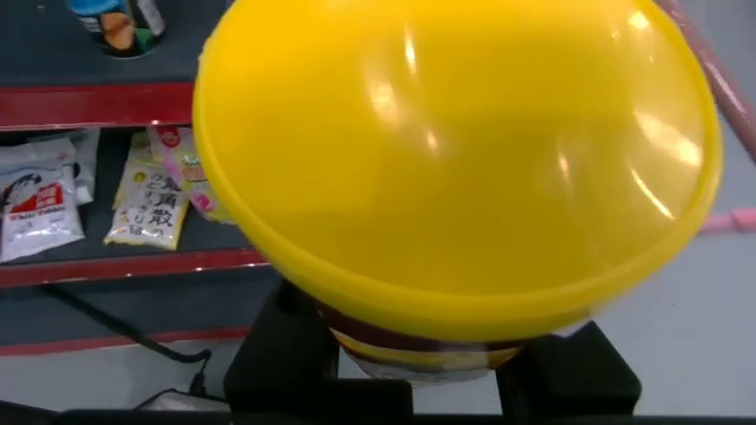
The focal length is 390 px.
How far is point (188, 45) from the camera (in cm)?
39.1
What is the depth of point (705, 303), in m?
1.32
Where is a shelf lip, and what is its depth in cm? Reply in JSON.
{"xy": [145, 104], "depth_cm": 38.1}
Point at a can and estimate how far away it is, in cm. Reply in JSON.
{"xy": [124, 24], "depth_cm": 35.1}
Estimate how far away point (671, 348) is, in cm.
126.2
